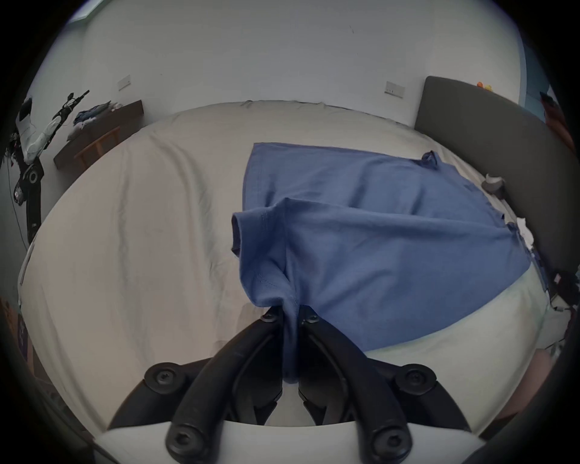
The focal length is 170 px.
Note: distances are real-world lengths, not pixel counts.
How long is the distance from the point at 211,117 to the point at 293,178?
668 mm

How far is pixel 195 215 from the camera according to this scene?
0.605 ft

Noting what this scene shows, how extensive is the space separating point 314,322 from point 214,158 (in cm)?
32.3

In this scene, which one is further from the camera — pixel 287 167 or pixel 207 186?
pixel 287 167

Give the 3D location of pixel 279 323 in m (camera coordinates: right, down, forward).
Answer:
(-0.006, 0.047, 0.082)

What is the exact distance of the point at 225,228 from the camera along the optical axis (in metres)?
0.175

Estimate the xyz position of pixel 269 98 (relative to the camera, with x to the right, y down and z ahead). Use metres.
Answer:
(-0.146, -0.927, 0.953)

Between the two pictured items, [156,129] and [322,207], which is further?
[156,129]

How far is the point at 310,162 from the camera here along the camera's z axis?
27.1 cm

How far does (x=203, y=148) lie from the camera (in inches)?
13.10

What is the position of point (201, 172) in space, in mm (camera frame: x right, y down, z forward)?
(-148, -101, 254)

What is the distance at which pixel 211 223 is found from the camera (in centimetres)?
17.8

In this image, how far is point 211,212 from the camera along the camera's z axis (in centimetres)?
18.9

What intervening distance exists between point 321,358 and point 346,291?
0.086 meters

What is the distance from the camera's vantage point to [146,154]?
0.347 metres

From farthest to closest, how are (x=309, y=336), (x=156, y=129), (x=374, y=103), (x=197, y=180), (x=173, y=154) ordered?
(x=374, y=103) > (x=156, y=129) > (x=173, y=154) > (x=197, y=180) > (x=309, y=336)

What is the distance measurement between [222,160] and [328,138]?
0.279 metres

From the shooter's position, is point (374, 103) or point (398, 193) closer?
point (398, 193)

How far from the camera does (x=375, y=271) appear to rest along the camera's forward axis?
0.149 metres

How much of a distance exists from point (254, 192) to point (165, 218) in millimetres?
121

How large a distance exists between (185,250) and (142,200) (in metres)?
0.156

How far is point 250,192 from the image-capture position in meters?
0.215

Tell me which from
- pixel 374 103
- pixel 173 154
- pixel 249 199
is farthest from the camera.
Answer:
pixel 374 103
